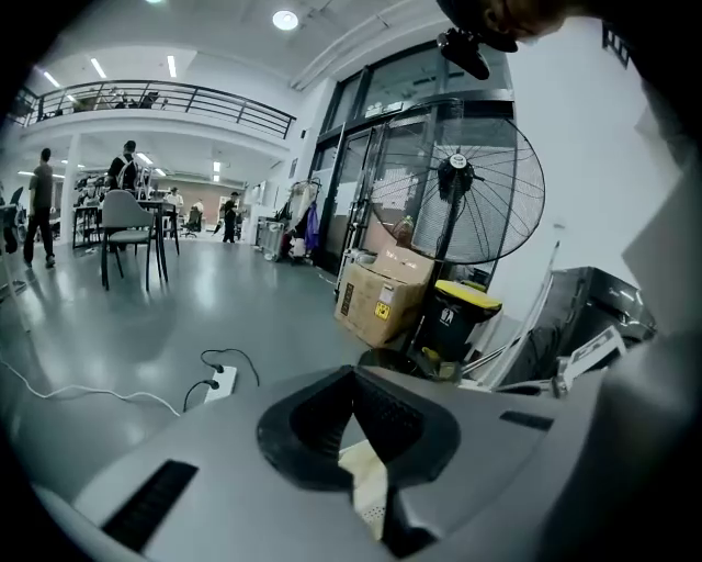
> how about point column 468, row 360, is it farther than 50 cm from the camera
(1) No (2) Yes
(2) Yes
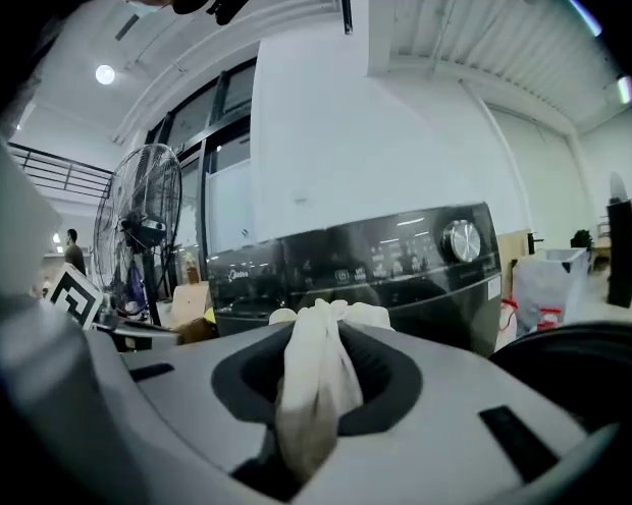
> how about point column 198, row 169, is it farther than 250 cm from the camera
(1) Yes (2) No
(2) No
